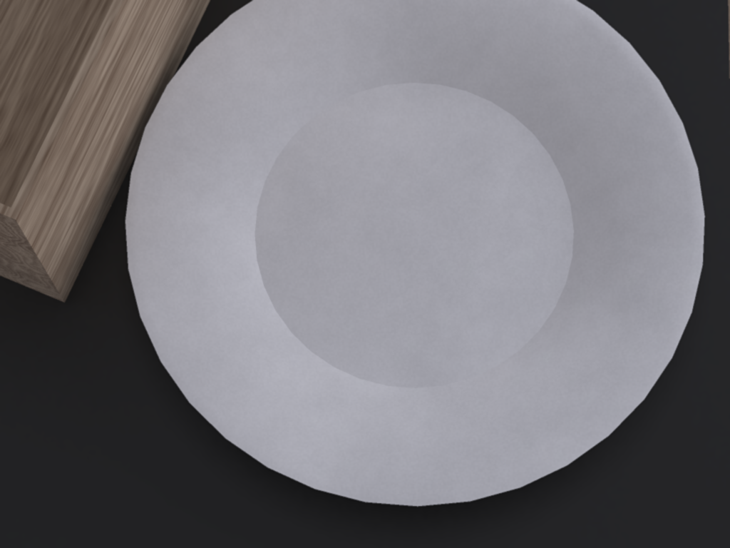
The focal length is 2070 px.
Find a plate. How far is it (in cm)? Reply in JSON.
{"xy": [415, 240], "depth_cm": 58.8}
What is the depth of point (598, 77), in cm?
59.1
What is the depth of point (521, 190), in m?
0.59
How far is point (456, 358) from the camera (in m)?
0.58
